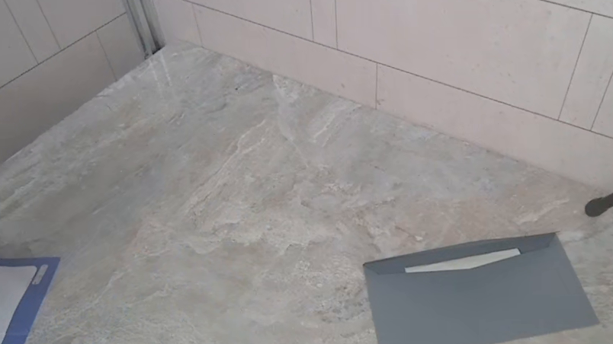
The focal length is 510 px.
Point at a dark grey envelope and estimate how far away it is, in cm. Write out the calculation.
Pixel: (519, 297)
Opposite edges: (372, 313), (576, 275)
Apparent size = sqrt((576 - 372)^2 + (313 - 275)^2) = 208 px
Actual size: about 22.1 cm
Distance = focal length * actual size / apparent size = 510 * 22.1 / 208 = 54.2 cm
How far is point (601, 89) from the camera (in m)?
0.550
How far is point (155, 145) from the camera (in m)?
0.669
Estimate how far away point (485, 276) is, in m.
0.545
